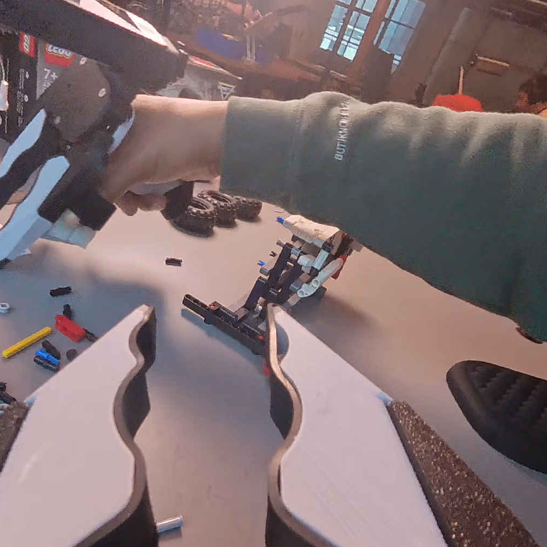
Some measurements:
Operator: closer one? the grey worktop at pixel 206,430 / the part-built model at pixel 285,284
Reply in plain English.
Robot: Going with the grey worktop.
Operator: I want to know how far the point at 486,58 is from the camera. [cm] Reply in plain English.
Robot: About 582.3cm.
Operator: Quick one: depth of the point at 530,212 in cm? Reply in plain English.
Robot: Around 32.0cm.
Operator: Report the depth value at the point at 492,159. [cm] Reply in plain English.
Robot: About 32.1cm.
